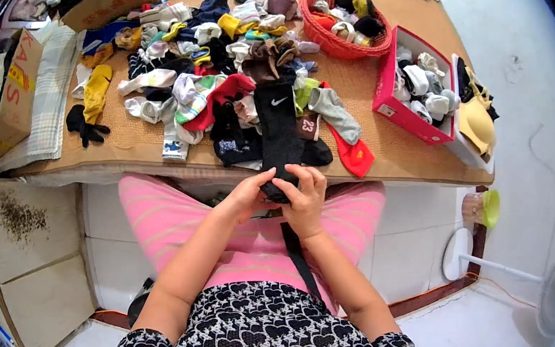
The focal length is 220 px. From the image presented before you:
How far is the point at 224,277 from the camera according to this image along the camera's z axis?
0.35m

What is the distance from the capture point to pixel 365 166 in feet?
1.73

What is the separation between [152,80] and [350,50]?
1.636 ft

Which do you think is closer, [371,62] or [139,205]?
[139,205]

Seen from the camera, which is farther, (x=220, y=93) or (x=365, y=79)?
(x=365, y=79)

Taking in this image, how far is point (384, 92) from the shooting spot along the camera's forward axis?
0.54 metres

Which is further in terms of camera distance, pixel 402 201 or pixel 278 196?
pixel 402 201

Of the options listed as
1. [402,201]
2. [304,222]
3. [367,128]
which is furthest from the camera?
[402,201]

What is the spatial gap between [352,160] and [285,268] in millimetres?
302

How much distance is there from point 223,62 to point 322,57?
0.879 feet

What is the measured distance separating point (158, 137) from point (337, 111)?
17.45 inches

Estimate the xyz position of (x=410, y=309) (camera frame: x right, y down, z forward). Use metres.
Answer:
(0.881, 0.850, 1.035)

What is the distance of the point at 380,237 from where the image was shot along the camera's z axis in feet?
3.24

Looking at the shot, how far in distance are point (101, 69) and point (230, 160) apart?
508 mm

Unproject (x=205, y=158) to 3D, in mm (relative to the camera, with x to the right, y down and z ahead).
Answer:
(-165, -36, 492)

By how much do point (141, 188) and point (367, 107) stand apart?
2.086 feet

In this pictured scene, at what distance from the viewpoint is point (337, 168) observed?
20.93 inches

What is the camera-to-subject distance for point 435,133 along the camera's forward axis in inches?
20.39

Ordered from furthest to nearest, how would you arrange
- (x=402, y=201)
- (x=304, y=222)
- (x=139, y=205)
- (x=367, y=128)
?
(x=402, y=201)
(x=367, y=128)
(x=139, y=205)
(x=304, y=222)

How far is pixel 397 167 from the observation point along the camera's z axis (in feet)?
1.78

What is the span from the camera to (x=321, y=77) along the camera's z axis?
0.55 m

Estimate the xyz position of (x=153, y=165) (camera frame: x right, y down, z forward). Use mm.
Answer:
(-311, -25, 498)

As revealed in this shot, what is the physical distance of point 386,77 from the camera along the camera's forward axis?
53.8 centimetres
